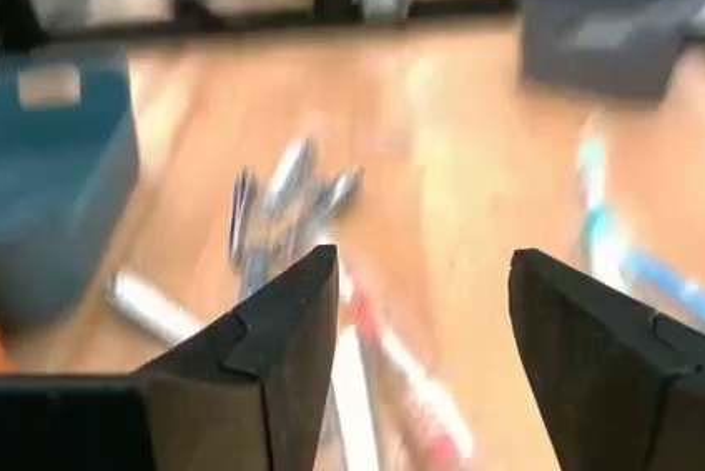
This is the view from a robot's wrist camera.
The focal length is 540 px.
Along the approach axis, how far is the toothbrush at column 622, row 265 ahead of the jaws? Measure in cm. Answer in JSON. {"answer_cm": 17.2}
In order to align with the toothbrush at column 622, row 265, should the arm translate left or right? Answer in JSON. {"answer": "right"}
